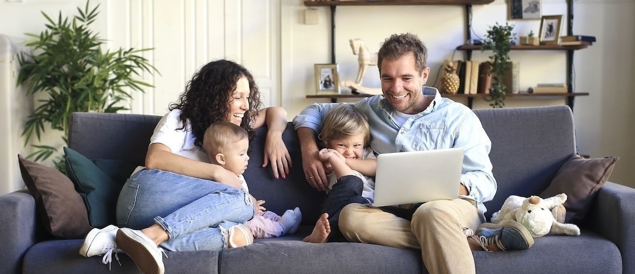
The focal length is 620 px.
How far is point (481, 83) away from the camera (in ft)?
14.5

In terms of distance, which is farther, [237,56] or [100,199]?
[237,56]

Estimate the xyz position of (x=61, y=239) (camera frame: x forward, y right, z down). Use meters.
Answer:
(2.07, -0.86, 0.34)

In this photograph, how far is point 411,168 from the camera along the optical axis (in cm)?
192

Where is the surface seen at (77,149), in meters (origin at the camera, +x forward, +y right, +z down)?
(2.42, -0.94, 0.05)

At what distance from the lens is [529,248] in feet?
6.27

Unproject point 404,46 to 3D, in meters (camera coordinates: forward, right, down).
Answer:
(2.32, 0.32, -0.34)

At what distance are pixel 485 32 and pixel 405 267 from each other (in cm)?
298

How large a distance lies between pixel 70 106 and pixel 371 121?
2524 mm

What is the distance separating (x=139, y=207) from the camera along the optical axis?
2.04 metres

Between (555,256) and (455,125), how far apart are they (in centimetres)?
61

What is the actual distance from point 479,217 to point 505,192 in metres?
0.32

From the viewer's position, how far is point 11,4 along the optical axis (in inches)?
173

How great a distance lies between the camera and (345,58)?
4520 millimetres

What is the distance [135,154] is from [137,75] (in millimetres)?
2192

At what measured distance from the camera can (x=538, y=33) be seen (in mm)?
4461

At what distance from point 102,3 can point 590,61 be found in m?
3.56

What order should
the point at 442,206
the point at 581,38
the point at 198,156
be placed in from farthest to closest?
the point at 581,38, the point at 198,156, the point at 442,206

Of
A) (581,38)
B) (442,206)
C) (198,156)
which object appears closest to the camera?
(442,206)

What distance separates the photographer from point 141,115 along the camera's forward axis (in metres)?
2.52

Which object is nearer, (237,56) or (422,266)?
(422,266)

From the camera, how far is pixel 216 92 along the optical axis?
235cm

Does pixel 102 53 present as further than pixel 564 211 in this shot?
Yes
